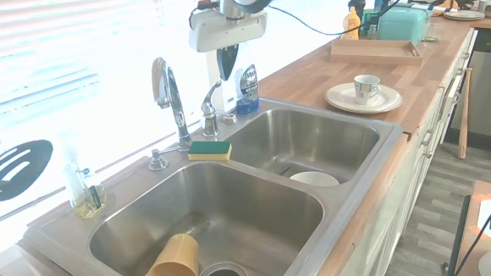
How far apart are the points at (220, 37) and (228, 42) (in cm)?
3.0
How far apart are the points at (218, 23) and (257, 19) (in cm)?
11.4
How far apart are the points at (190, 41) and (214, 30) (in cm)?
5.7
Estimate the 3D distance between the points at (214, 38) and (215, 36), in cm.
0.4
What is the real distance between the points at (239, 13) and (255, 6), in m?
0.139
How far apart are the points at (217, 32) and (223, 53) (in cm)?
6.4
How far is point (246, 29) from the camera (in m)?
0.767
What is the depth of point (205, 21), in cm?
67.7
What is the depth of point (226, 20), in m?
0.713
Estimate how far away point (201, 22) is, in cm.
67.3
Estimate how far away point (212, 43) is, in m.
0.724
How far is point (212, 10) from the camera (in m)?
0.689
